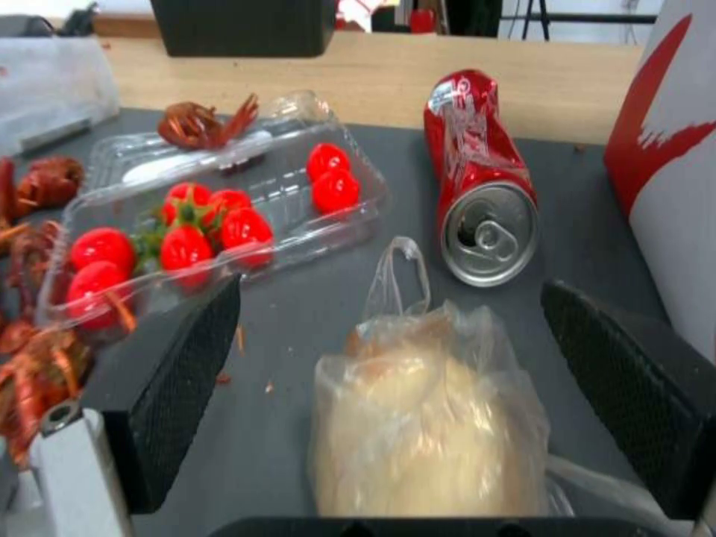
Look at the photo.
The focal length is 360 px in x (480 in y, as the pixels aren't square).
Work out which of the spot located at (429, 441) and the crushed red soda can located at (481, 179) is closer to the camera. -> the spot located at (429, 441)
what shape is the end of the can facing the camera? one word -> round
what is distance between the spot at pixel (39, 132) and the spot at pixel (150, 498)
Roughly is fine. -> ~38 cm
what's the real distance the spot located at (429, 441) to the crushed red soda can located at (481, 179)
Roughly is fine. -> ~12 cm
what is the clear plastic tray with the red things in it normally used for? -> holding or packaging food
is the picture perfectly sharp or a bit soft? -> it's a bit soft and blurry, especially around the edges.
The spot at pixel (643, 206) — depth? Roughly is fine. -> ~22 cm
